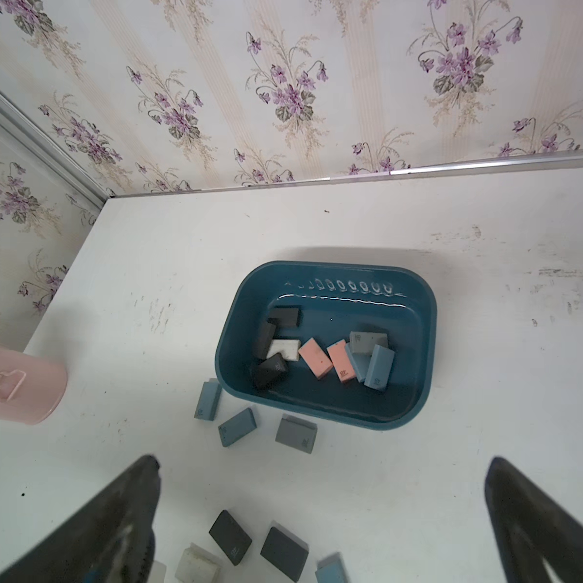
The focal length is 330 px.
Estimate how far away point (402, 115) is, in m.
0.479
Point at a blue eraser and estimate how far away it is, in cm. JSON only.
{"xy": [382, 359], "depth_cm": 37.0}
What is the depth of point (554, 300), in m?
0.369
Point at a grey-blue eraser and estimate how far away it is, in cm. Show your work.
Position in the image: (239, 426)
Edges: (220, 438), (253, 416)
Span in the image = √((253 - 220)² + (438 - 416)²) = 40 px
Actual span ≈ 4.8 cm
Distance = focal length × actual span / span in the image = 330 × 4.8 / 40 = 39.6 cm
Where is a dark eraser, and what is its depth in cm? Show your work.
Position in the image: (226, 531)
Edges: (216, 521), (245, 554)
Span in the image = √((245 - 216)² + (554 - 521)²) = 44 px
Actual span ≈ 4.5 cm
Distance = focal length × actual span / span in the image = 330 × 4.5 / 44 = 33.8 cm
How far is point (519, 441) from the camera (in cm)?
32.0
